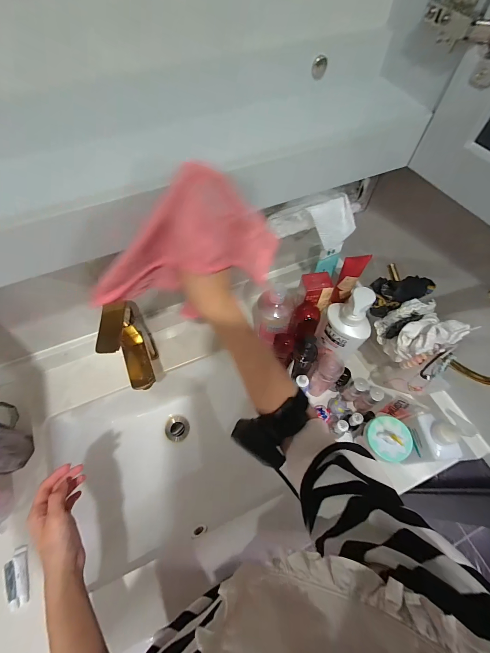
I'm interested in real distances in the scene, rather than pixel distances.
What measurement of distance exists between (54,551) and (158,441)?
0.358 metres

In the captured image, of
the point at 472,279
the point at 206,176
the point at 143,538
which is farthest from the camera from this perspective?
the point at 143,538

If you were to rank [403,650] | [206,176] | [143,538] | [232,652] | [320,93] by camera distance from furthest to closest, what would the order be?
[143,538] > [320,93] > [206,176] > [232,652] > [403,650]

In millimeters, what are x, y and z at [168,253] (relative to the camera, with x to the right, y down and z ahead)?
(-80, -77, 300)

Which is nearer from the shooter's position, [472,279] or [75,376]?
[472,279]

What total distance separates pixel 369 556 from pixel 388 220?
543 millimetres

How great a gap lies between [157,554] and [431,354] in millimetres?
548

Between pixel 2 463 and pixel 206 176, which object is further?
pixel 2 463

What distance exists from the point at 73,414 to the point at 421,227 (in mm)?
774

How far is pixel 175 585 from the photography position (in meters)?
0.435

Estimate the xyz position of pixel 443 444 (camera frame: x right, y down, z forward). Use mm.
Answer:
(303, 180, 436)

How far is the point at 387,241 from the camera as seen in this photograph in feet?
1.838

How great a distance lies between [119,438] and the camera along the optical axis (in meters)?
0.659

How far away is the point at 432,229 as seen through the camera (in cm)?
48.7

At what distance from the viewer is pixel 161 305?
611 millimetres

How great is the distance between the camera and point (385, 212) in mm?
547

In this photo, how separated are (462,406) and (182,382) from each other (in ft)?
2.143

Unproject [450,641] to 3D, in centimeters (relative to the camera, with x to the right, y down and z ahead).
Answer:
(10.0, 15.3, 13.8)

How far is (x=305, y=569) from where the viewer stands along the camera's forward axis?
203 millimetres

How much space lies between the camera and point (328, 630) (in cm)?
16.8

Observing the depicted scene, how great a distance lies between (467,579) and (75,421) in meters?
0.664

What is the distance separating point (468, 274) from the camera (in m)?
0.444

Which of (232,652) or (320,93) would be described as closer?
(232,652)
